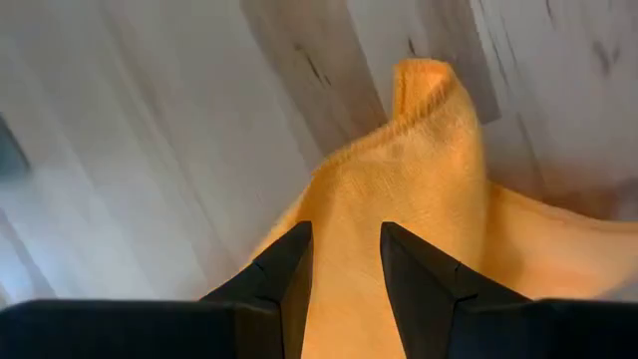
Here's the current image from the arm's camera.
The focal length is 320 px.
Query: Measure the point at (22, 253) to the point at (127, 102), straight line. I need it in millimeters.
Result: 158mm
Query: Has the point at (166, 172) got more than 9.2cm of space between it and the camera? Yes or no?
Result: yes
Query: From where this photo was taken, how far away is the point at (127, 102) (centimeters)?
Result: 18cm
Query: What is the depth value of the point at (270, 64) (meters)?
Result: 0.15m
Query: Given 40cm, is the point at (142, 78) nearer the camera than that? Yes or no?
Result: yes
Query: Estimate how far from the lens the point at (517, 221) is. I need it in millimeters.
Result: 135mm
